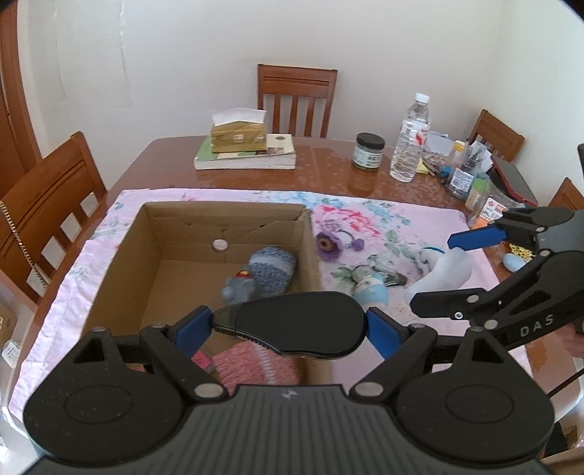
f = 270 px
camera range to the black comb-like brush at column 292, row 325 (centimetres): 13.3
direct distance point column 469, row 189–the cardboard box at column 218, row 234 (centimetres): 58.8
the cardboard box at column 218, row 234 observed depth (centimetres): 36.2
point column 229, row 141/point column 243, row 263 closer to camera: point column 243, row 263
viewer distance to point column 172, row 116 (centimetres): 128.3
